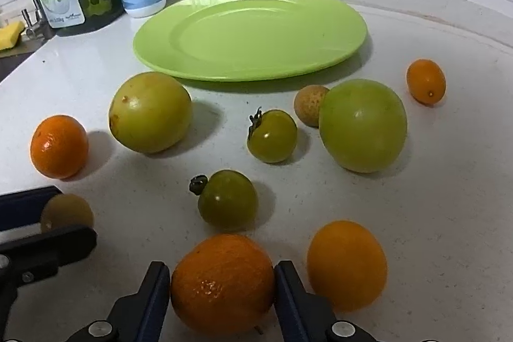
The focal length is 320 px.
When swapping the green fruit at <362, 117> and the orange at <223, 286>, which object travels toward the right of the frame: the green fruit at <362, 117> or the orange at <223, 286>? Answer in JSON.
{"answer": "the orange"}
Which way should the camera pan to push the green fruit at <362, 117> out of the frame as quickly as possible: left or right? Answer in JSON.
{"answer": "left"}
